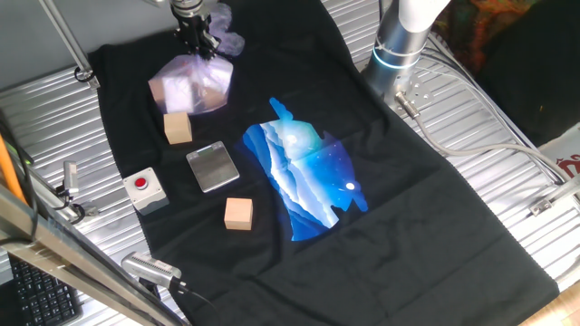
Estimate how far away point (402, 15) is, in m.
0.935
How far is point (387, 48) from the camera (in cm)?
104.4
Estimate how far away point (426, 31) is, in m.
0.990
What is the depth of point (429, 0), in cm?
89.2
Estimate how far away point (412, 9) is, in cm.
90.8
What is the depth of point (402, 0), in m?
0.895
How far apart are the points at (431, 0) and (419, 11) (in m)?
0.033
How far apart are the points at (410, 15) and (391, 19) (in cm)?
6.0
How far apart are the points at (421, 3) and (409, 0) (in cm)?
3.1
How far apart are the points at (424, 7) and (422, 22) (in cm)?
4.7
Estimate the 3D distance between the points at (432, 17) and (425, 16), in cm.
2.4
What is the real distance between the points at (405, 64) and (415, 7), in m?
0.193
